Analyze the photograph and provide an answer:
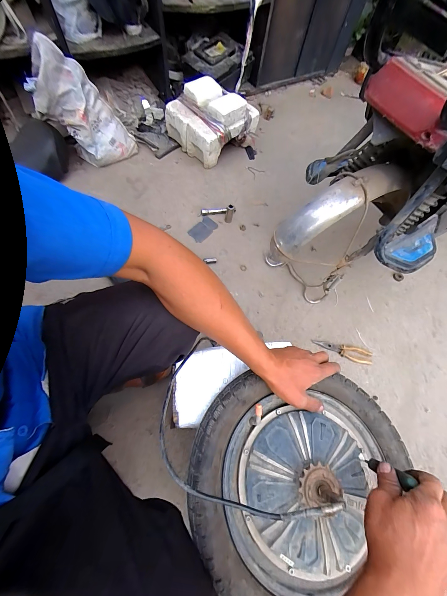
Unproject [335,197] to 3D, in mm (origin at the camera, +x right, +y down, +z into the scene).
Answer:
(243, -218, 517)

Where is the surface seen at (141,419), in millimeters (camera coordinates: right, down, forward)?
(-228, 338, 660)

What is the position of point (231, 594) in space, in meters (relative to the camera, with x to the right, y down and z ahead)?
(0.011, 0.387, 0.310)

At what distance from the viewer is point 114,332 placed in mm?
372

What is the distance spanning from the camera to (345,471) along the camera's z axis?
0.371 metres

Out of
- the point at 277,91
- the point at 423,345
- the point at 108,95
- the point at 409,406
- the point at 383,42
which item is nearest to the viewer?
the point at 383,42

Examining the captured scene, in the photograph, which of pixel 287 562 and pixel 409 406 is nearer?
pixel 287 562

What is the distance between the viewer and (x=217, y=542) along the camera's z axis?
0.328 meters

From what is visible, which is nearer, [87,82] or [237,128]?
[87,82]

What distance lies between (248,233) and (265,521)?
0.866 meters

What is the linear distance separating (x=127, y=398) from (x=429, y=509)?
650 mm

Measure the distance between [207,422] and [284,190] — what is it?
110.4 cm

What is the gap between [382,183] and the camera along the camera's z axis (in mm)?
514

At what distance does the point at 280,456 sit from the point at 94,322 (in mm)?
358

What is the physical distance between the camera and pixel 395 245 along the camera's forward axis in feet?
1.835

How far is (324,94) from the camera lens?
5.973ft

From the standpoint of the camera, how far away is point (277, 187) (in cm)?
118.1

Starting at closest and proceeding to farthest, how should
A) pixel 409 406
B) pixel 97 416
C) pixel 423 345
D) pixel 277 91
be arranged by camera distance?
1. pixel 97 416
2. pixel 409 406
3. pixel 423 345
4. pixel 277 91

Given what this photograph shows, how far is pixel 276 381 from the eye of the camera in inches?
15.08

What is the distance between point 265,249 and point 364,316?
0.440 metres

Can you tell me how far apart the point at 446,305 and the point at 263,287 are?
71.3 centimetres

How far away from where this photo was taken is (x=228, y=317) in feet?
1.095

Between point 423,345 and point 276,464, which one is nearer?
point 276,464
